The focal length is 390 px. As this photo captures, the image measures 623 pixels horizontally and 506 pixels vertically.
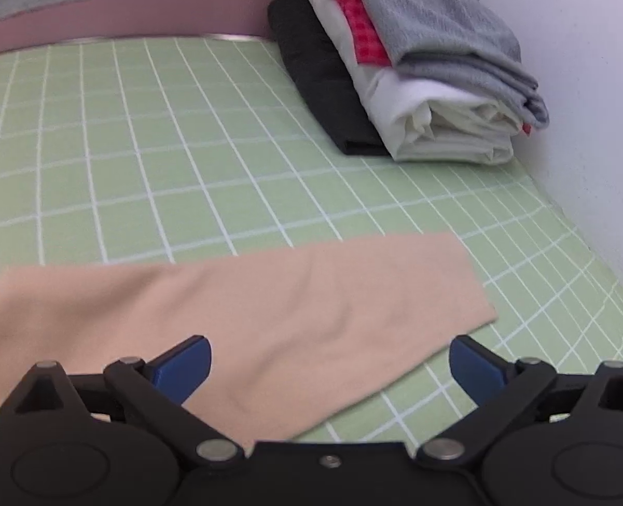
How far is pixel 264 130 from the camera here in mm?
320

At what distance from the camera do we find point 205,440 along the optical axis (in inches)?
2.32

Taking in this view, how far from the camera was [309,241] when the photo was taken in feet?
0.833

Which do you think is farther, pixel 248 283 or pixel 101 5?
pixel 101 5

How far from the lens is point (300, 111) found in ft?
1.186

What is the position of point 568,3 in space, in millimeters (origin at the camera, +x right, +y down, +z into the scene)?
(331, -327, 341)

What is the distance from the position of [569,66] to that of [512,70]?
15.5 cm

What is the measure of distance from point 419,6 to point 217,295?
288 millimetres

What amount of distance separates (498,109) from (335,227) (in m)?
0.214

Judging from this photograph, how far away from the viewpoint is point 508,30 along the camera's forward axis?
36.5cm

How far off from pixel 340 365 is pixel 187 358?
0.103 metres

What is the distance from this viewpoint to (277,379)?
18.1 centimetres

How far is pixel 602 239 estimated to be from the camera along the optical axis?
39.3 centimetres

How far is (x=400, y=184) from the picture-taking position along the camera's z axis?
0.335m

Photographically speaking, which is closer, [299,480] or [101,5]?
[299,480]

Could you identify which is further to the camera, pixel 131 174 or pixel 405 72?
pixel 405 72

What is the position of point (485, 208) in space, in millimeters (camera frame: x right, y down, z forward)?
(176, -45, 363)
